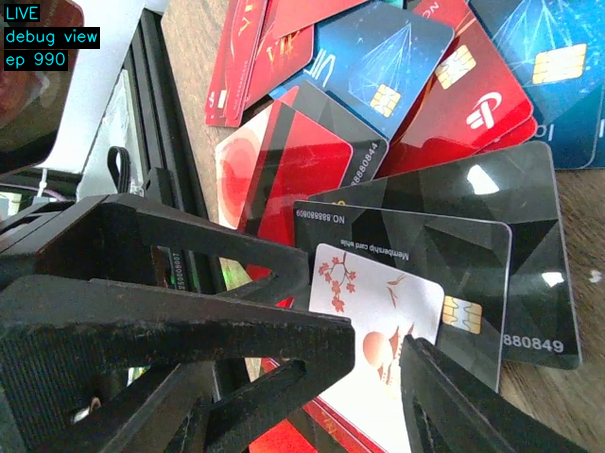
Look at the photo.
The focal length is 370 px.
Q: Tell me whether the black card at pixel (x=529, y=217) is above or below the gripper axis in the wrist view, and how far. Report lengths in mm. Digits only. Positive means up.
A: 35
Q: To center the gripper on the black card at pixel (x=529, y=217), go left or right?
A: right
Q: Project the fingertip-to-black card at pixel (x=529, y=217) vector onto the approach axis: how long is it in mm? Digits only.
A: 12
